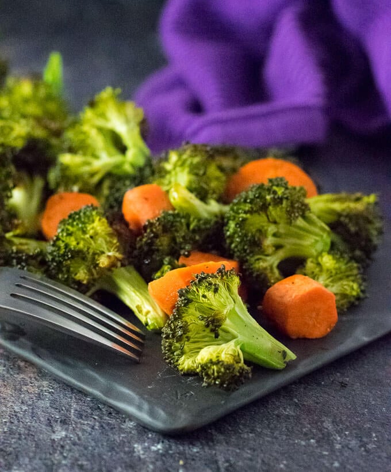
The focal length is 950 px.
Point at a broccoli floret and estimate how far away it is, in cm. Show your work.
Location: (218, 333)
Edges: (178, 297), (283, 368)
Size in the image = √((283 − 178)² + (368 − 297)²) = 127 px
Actual size ≈ 4.4 cm
Distance = focal length × actual size / size in the image = 950 × 4.4 / 127 = 32.9 cm
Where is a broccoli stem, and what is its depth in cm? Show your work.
Location: (133, 295)
Edges: (108, 272), (164, 324)
Size in the image = √((164 − 108)² + (324 − 272)²) = 76 px
Actual size ≈ 3.0 cm
Distance = focal length × actual size / size in the image = 950 × 3.0 / 76 = 37.5 cm
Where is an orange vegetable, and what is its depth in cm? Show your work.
Location: (265, 173)
Edges: (227, 180), (307, 174)
Size in the image = √((307 − 227)² + (180 − 174)²) = 80 px
Actual size ≈ 3.5 cm
Distance = focal length × actual size / size in the image = 950 × 3.5 / 80 = 41.6 cm
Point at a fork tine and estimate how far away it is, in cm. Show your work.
Location: (80, 311)
Edges: (15, 284), (142, 339)
Size in the image = √((142 − 15)² + (339 − 284)²) = 138 px
Actual size ≈ 5.1 cm
Distance = focal length × actual size / size in the image = 950 × 5.1 / 138 = 35.1 cm
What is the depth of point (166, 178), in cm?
41.3
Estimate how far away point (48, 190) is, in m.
0.458
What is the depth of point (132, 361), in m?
0.339
